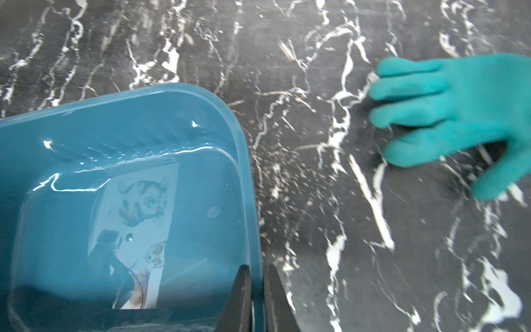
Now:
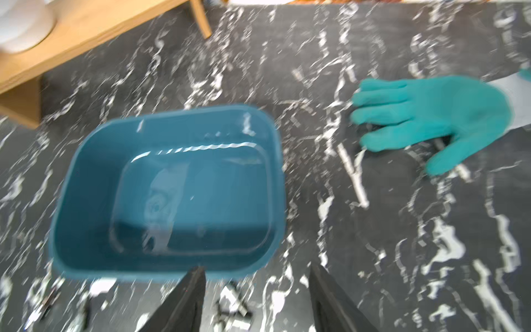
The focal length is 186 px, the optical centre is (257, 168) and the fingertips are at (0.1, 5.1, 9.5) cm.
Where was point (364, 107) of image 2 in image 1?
[389, 102]
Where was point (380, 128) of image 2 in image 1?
[409, 132]
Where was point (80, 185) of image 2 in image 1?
out of view
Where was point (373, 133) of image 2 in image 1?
[401, 140]
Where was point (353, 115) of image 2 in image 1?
[374, 115]
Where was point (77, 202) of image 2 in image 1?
out of view
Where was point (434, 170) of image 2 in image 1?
[483, 192]
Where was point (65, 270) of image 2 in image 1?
out of view
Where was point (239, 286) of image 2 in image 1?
out of view
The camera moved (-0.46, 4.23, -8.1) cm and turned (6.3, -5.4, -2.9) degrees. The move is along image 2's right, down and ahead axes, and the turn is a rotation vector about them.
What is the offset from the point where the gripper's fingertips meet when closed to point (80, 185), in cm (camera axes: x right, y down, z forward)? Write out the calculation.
In image 1: out of view, so can't triangulate
Estimated depth: about 22.1 cm
Right of the camera = (x - centre x) * depth / focal length = (80 - 257) * 22.1 / 186 = -21.0 cm
Down from the camera = (y - centre y) * depth / focal length = (185 - 168) * 22.1 / 186 = 2.0 cm
From the fingertips = (right, down, depth) - fingertips = (-21.0, 2.0, 22.1) - (0.1, 5.1, 9.5) = (-21.1, -3.1, 12.6) cm
If I closed now, would that point be between the fingertips? no
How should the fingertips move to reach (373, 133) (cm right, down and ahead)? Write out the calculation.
In image 1: (401, 140)
Lens distortion: small
With the camera's turn undone = (401, 140) rotated by (-6.3, 5.4, 2.9) degrees = (431, 167)
Disparity in x = 431 - 373 = 58 px
Pixels from centre = 431 - 257 = 174 px
Depth = (focal length * move right - pixels from centre * move ahead) / disparity = (186 * (-0.46) - 174 * (-8.1)) / 58 = (-85.56 - (-1409.4)) / 58 = 1323.84 / 58 = 22.8 cm
Right of the camera: about 14.3 cm
Down from the camera: about -4.0 cm
From the fingertips = (right, down, depth) - fingertips = (14.3, -4.0, 22.8) - (0.1, 5.1, 9.5) = (14.2, -9.1, 13.3) cm
If I closed now, would that point be between the fingertips? no
